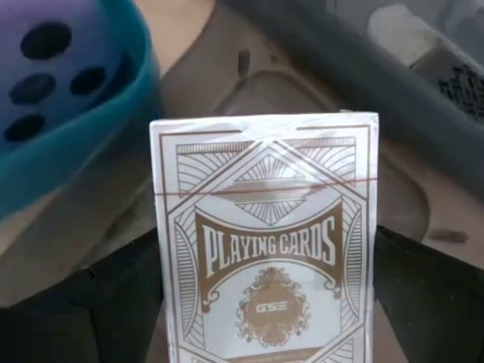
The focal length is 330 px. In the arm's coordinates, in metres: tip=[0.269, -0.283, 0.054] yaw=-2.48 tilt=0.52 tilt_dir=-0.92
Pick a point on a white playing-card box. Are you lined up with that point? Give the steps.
White playing-card box: at (262, 242)
Going straight down, the gripper lands at: (266, 238)
Gap right in the picture ≈ -0.003 m
Gap up in the picture ≈ 0.000 m
Picture right, in the arm's axes = (cos(yaw), sin(yaw)) = (cos(-2.48), sin(-2.48)) = (-0.789, -0.614)
Picture up, in the arm's axes = (-sin(yaw), cos(yaw)) = (0.614, -0.789)
Move = gap right · picture right + gap up · picture up = -0.003 · (-0.789, -0.614) + 0.000 · (0.614, -0.789) = (0.002, 0.002) m
Goal = tip + move = (0.269, -0.283) + (0.002, 0.002) = (0.271, -0.281) m
Distance to move = √(0.002² + 0.002²) = 0.003 m
Lined up (within 0.02 m)? 0.003 < 0.02, so yes
